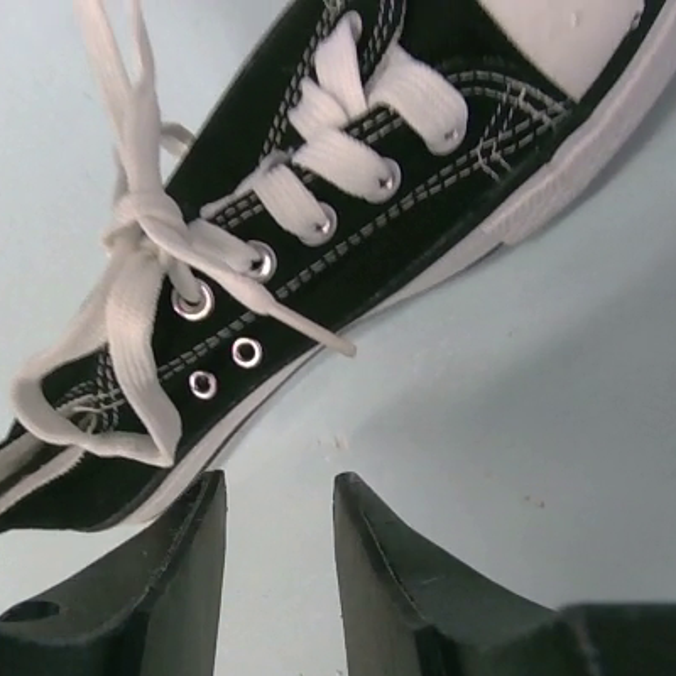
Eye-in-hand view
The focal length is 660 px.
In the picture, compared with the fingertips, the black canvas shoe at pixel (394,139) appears higher.
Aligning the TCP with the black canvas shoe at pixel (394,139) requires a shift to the right.
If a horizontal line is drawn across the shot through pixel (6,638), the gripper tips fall above it.
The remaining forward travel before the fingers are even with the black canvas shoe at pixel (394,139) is 0.05 metres.
